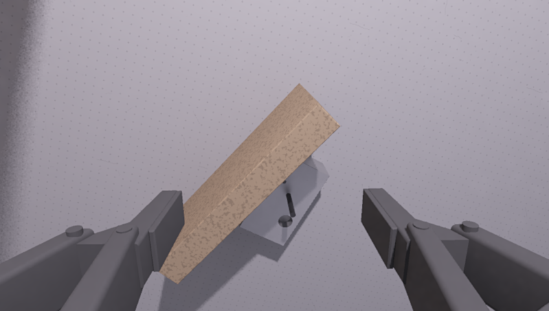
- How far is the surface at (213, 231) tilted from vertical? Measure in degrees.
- about 90°
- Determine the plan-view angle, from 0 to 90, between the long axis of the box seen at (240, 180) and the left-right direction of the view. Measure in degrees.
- about 46°
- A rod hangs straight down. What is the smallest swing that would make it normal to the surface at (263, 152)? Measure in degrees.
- about 90°
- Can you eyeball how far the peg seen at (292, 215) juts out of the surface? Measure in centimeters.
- about 4 cm
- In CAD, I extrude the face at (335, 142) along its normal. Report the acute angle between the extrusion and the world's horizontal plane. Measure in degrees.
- about 90°
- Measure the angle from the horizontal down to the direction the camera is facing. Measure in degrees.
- about 69°
